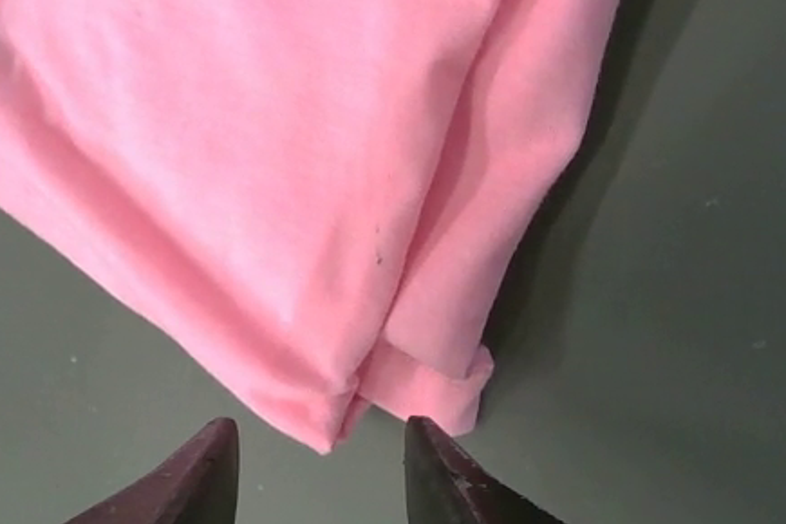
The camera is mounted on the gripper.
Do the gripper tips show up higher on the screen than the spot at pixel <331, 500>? Yes.
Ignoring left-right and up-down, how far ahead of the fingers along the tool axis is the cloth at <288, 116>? 6.0 cm or so.
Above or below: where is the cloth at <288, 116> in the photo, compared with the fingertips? The cloth at <288, 116> appears above the fingertips in the photo.
